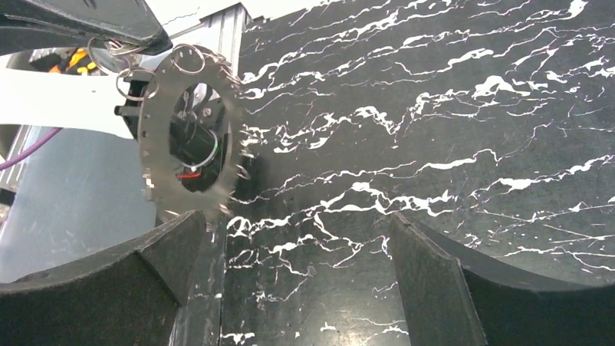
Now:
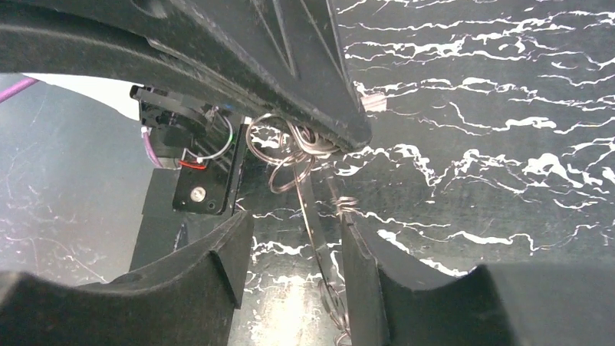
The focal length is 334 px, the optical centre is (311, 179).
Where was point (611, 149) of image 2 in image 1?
[549, 55]
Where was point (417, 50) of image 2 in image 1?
[360, 31]
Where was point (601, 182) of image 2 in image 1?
[547, 85]
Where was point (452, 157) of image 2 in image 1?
[406, 105]
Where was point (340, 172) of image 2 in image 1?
[311, 146]
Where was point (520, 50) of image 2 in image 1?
[447, 3]
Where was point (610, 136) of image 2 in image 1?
[545, 44]
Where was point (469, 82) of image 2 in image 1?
[409, 41]
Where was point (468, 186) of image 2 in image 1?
[425, 124]
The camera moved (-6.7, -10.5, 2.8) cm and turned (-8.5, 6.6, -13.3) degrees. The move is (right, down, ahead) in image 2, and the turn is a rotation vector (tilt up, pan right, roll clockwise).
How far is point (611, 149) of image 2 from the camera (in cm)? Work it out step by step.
In image 1: (549, 55)
Lens distortion: small
Without the rotation = (549, 55) rotated by (8.5, -6.6, 13.3) degrees = (532, 62)
Parallax in y = 62 - 149 = -87 px
Pixels from centre = 62 - 179 = -117 px
Depth = (focal length · move down - pixels from centre · move ahead) / parallax = (334 · (-10.5) - (-117) · 2.8) / (-87) = (-3507 - (-327.6)) / (-87) = -3179.4 / (-87) = 36.5 cm
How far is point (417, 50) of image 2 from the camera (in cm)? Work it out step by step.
In image 1: (360, 31)
Lens distortion: small
Without the rotation = (360, 31) rotated by (8.5, -6.6, 13.3) degrees = (364, -17)
Parallax in y = -17 - 50 = -67 px
Pixels from centre = -17 - 179 = -196 px
Depth = (focal length · move down - pixels from centre · move ahead) / parallax = (334 · (-10.5) - (-196) · 2.8) / (-67) = (-3507 - (-548.8)) / (-67) = -2958.2 / (-67) = 44.2 cm
